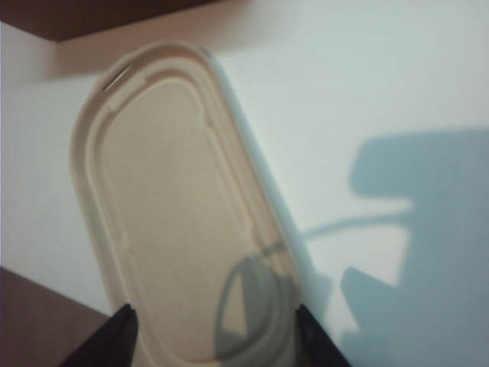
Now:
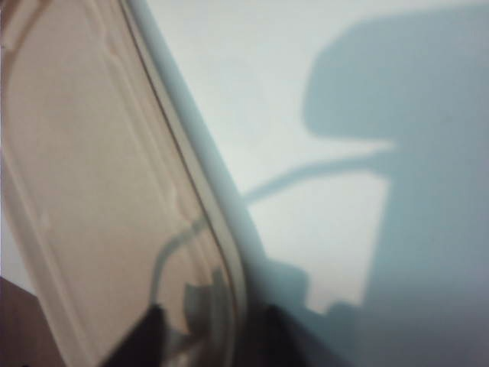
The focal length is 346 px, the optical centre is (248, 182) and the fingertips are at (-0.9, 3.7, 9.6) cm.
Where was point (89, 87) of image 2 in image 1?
[184, 144]
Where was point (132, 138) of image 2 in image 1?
[218, 184]
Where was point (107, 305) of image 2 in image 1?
[176, 310]
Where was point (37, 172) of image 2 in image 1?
[123, 201]
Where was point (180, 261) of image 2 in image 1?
[251, 276]
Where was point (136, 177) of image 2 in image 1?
[219, 213]
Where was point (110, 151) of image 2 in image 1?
[197, 190]
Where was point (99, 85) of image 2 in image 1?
[194, 143]
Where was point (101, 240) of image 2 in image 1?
[178, 260]
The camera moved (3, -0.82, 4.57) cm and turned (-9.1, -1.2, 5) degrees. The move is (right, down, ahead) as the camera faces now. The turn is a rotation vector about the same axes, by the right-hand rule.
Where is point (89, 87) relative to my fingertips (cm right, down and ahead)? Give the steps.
Match in image 1: (184, 144)
Lens distortion: small
Without the rotation = (184, 144) rotated by (9.1, 1.2, -5) degrees = (184, 93)
Disparity in x = 184 − 89 = 95 px
Pixels from centre = 184 − 248 = -64 px
Depth = (focal length × move right − pixels from centre × move ahead) / disparity = (346 × 3 − (-64) × 4.57) / 95 = (1038 − (-292.48)) / 95 = 1330.48 / 95 = 14.0 cm
Right of the camera = (x − centre x) × depth / focal length = (89 − 248) × 14.0 / 346 = -6.4 cm
Down from the camera = (y − centre y) × depth / focal length = (87 − 182) × 14.0 / 346 = -3.8 cm
From the fingertips = (right, down, depth) − fingertips = (-6.4, -3.8, 14.0) − (-0.9, 3.7, 9.6) = (-5.5, -7.5, 4.4) cm
Would closing now pinch that exact spot? no
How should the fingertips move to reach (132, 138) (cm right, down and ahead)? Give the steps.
Match in image 1: (218, 184)
Lens distortion: small
Without the rotation = (218, 184) rotated by (9.1, 1.2, -5) degrees = (223, 131)
Disparity in x = 223 − 132 = 91 px
Pixels from centre = 223 − 248 = -25 px
Depth = (focal length × move right − pixels from centre × move ahead) / disparity = (346 × 3 − (-25) × 4.57) / 91 = (1038 − (-114.25)) / 91 = 1152.25 / 91 = 12.7 cm
Right of the camera = (x − centre x) × depth / focal length = (132 − 248) × 12.7 / 346 = -4.3 cm
Down from the camera = (y − centre y) × depth / focal length = (138 − 182) × 12.7 / 346 = -1.6 cm
From the fingertips = (right, down, depth) − fingertips = (-4.3, -1.6, 12.7) − (-0.9, 3.7, 9.6) = (-3.4, -5.3, 3.1) cm
Would closing now pinch that exact spot? no
